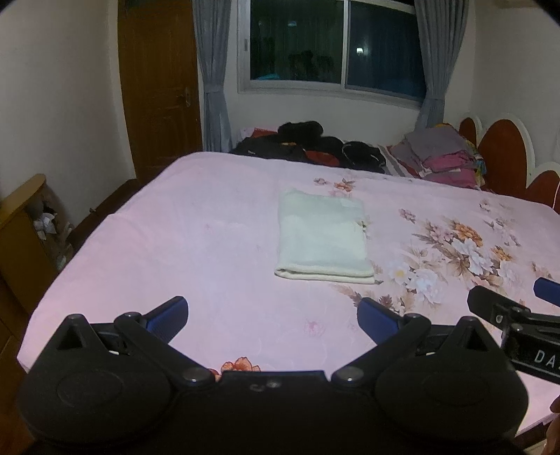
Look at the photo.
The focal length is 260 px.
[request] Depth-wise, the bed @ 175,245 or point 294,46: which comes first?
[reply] bed @ 175,245
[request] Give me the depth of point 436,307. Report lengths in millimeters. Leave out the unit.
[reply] 394
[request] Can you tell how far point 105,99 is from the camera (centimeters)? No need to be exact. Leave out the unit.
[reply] 191
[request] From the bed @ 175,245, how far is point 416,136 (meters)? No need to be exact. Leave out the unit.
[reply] 2.04
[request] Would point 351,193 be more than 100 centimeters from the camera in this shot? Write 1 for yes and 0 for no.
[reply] 0
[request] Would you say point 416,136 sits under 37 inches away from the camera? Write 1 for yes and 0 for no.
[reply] 0
